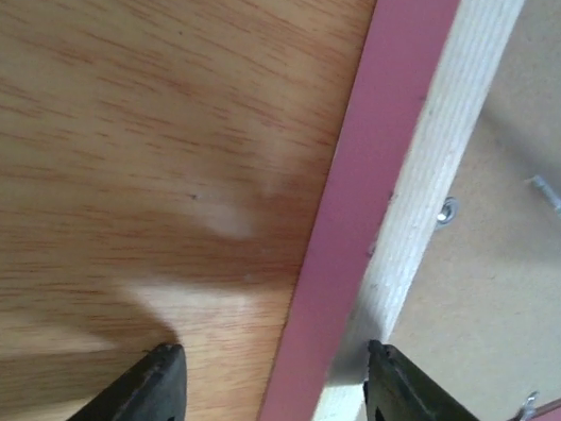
Depth estimate for the spot at pixel (x=338, y=212), please. Tell me briefly.
3.5 inches.
At what distance from the camera does the spot at pixel (x=261, y=120) appear? Tell me briefly.
About 3.1 inches from the camera.
What's the spatial distance between the spot at pixel (x=261, y=120) and the spot at pixel (x=81, y=391)? Tell me briefly.
The distance is about 2.7 inches.
Between the spot at pixel (x=377, y=290) and the spot at pixel (x=368, y=173), what's the distance? Tell me briefly.
Close to 1.0 inches.
